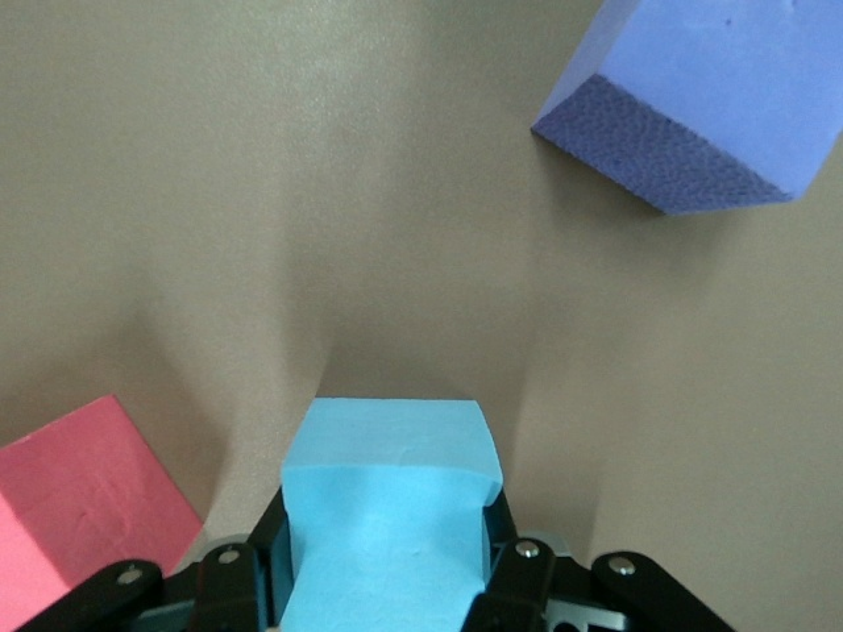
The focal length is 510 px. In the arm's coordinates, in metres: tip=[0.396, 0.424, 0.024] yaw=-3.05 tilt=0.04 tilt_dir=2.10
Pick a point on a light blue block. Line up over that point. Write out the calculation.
Light blue block: pixel (389, 508)
Where the gripper would land: (391, 503)
Offset right in the picture ≈ 0.001 m
Offset up in the picture ≈ 0.017 m
Picture right, in the arm's axes = (cos(yaw), sin(yaw)) = (cos(-3.05), sin(-3.05)) = (-0.996, -0.091)
Picture up, in the arm's axes = (-sin(yaw), cos(yaw)) = (0.091, -0.996)
Move = offset right × picture right + offset up × picture up = 0.001 × (-0.996, -0.091) + 0.017 × (0.091, -0.996) = (0.001, -0.017) m
Target = tip + move = (0.396, 0.424) + (0.001, -0.017) = (0.397, 0.407) m
Distance to move = √(0.001² + (-0.017)²) = 0.017 m
Lined up before the move (within 0.02 m)? 0.017 < 0.02, so yes
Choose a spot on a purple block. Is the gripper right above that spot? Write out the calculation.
Purple block: pixel (697, 104)
Where the gripper would land: (391, 503)
Offset right in the picture ≈ 0.077 m
Offset up in the picture ≈ 0.115 m
Picture right, in the arm's axes = (cos(yaw), sin(yaw)) = (cos(-3.05), sin(-3.05)) = (-0.996, -0.091)
Picture up, in the arm's axes = (-sin(yaw), cos(yaw)) = (0.091, -0.996)
Move = offset right × picture right + offset up × picture up = 0.077 × (-0.996, -0.091) + 0.115 × (0.091, -0.996) = (-0.066, -0.122) m
Target = tip + move = (0.396, 0.424) + (-0.066, -0.122) = (0.330, 0.302) m
Distance to move = √((-0.066)² + (-0.122)²) = 0.139 m
Lined up (within 0.02 m)? 0.139 ≥ 0.02, so no
